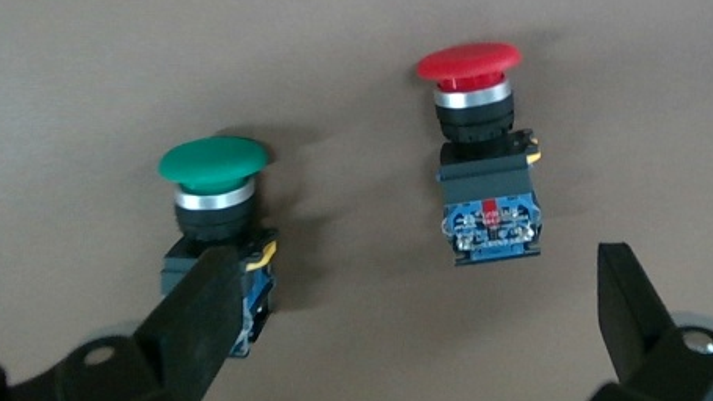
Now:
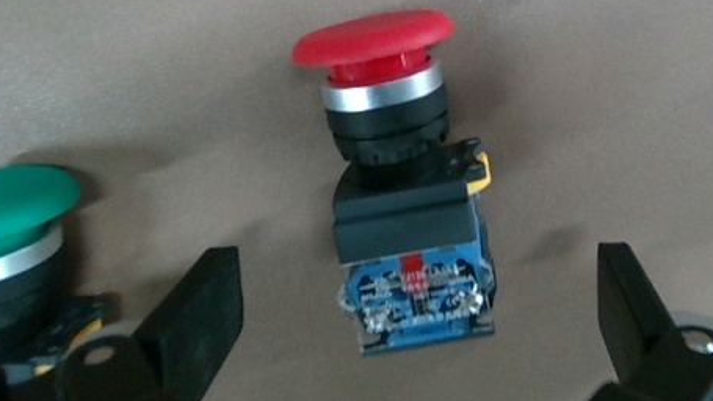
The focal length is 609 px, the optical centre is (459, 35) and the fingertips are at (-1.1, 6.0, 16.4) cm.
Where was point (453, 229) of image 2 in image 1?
[516, 185]
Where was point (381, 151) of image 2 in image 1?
[473, 133]
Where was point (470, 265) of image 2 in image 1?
[526, 209]
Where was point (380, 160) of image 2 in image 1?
[473, 139]
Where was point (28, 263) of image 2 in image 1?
[238, 200]
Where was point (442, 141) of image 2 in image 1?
[510, 129]
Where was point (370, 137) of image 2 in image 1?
[465, 124]
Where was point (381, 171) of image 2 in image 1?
[472, 147]
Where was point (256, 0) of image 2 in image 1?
[386, 31]
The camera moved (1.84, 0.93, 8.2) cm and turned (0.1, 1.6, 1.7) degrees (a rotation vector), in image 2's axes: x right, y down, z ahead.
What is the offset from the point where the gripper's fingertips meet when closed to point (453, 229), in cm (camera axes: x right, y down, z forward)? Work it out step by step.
Match in image 1: (516, 185)
Lens distortion: small
With the camera's turn undone = (516, 185) rotated by (-0.1, -1.6, -1.7) degrees = (503, 184)
Shift in x = 503 − 453 = 50 px
Pixels from centre = 503 − 459 = 44 px
Depth = (focal length × move right − pixels from centre × move ahead) / shift = (609 × 1.84 − 44 × 8.2) / 50 = (1120.56 − 360.8) / 50 = 759.76 / 50 = 15.2 cm
Right of the camera = (x − centre x) × depth / focal length = (453 − 459) × 15.2 / 609 = -0.1 cm
Down from the camera = (y − centre y) × depth / focal length = (229 − 35) × 15.2 / 609 = 4.8 cm
From the fingertips = (right, down, depth) − fingertips = (-0.1, 4.8, 15.2) − (-1.1, 6.0, 16.4) = (1.0, -1.2, -1.2) cm
Between the fingers? maybe
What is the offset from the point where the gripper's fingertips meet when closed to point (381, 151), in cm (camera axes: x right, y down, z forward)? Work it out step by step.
Match in image 1: (473, 133)
Lens distortion: small
With the camera's turn undone = (473, 133) rotated by (-0.1, -1.6, -1.7) degrees = (459, 134)
Shift in x = 459 − 381 = 78 px
Pixels from centre = 459 − 459 = 0 px
Depth = (focal length × move right − pixels from centre × move ahead) / shift = (609 × 1.84 − 0 × 8.2) / 78 = (1120.56 − 0) / 78 = 1120.56 / 78 = 14.4 cm
Right of the camera = (x − centre x) × depth / focal length = (381 − 459) × 14.4 / 609 = -1.8 cm
Down from the camera = (y − centre y) × depth / focal length = (151 − 35) × 14.4 / 609 = 2.7 cm
From the fingertips = (right, down, depth) − fingertips = (-1.8, 2.7, 14.4) − (-1.1, 6.0, 16.4) = (-0.7, -3.3, -2.0) cm
Between the fingers? no
